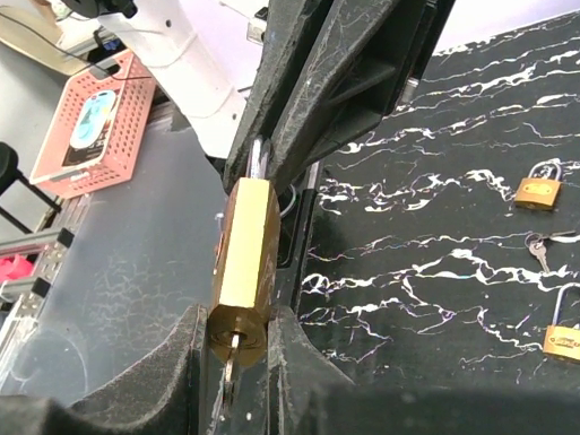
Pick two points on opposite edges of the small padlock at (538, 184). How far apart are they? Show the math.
Real size ≈ 3.4 cm
Endpoints: (523, 179), (557, 190)
Size in the image = √((557 − 523)² + (190 − 179)²) = 36 px
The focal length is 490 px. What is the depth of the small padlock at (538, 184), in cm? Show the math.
Depth = focal length × real size / size in the image = 490 × 3.4 / 36 = 46.3 cm
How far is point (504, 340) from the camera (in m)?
0.447
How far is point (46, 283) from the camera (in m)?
0.878
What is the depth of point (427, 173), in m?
0.596
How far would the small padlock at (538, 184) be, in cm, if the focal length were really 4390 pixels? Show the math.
Depth = focal length × real size / size in the image = 4390 × 3.4 / 36 = 414.6 cm
